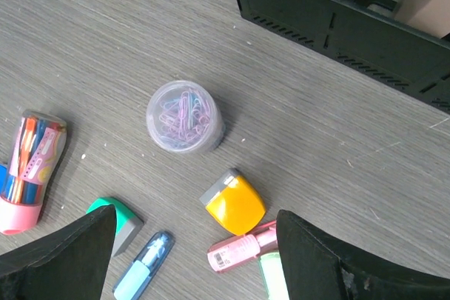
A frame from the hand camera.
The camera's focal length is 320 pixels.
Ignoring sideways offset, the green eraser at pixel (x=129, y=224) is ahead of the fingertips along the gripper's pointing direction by 8.2 cm.
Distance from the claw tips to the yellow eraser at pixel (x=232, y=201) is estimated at 13.8 cm.
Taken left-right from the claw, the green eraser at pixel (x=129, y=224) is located 6.6 cm left.
